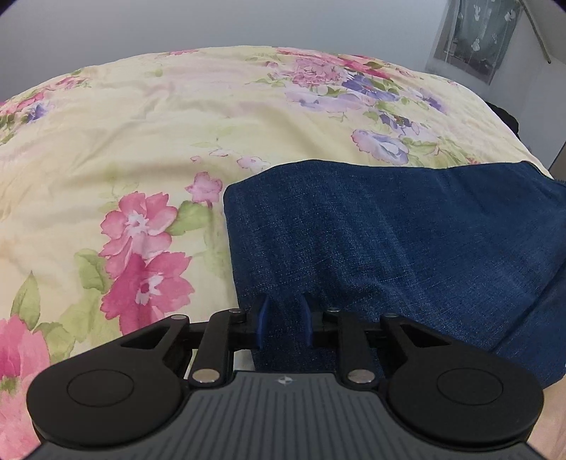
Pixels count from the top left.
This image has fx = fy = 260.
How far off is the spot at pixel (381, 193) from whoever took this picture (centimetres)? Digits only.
21.7

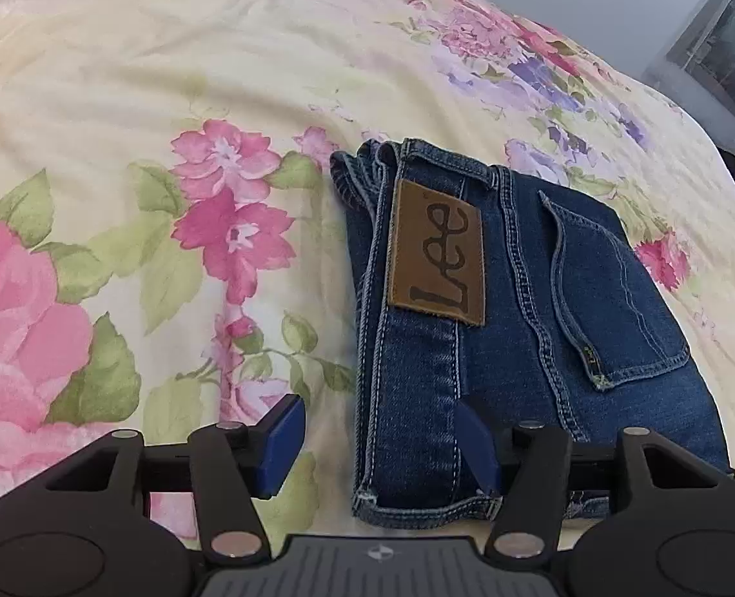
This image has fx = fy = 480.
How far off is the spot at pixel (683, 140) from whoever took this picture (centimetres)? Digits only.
67.5

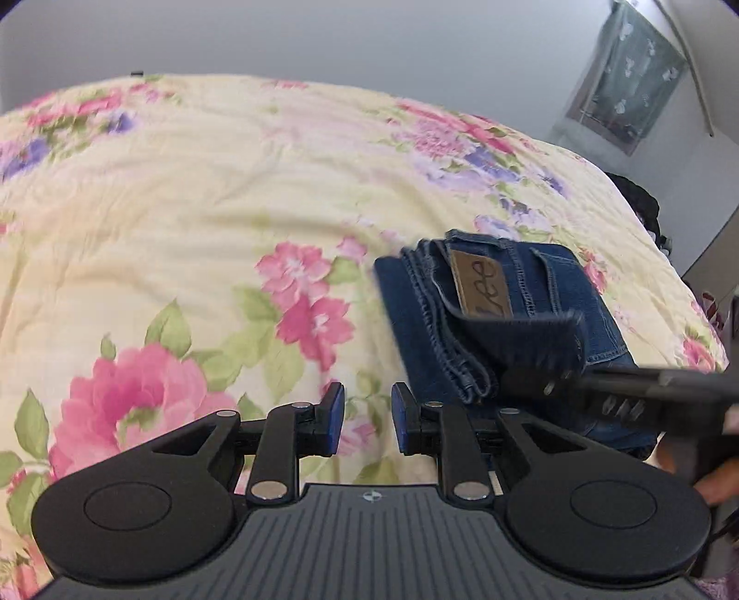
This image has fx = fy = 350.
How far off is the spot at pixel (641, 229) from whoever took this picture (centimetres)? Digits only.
65.9

